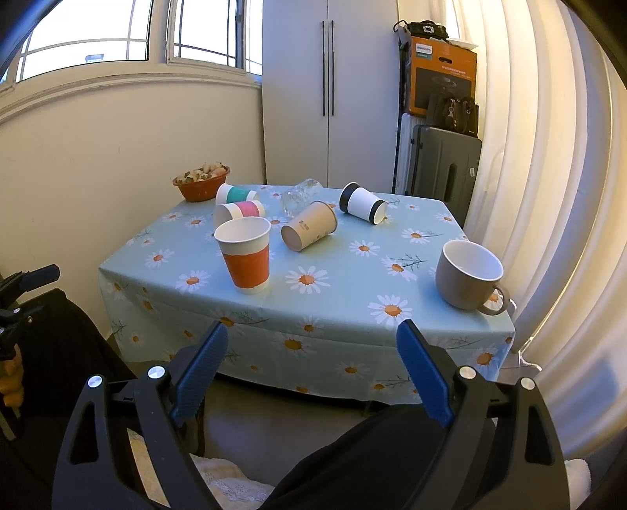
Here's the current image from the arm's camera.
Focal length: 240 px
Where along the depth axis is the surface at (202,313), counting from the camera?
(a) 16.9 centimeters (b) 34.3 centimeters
(b)
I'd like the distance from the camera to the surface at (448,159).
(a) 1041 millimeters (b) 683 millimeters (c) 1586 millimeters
(a)
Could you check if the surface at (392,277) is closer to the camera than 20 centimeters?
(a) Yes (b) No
(b)
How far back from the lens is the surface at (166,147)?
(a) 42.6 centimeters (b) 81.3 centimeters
(b)
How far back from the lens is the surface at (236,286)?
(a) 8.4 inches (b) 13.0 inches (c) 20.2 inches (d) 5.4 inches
(b)
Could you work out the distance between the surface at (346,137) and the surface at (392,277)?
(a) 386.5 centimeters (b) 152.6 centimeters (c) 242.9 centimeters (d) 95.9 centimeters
(b)
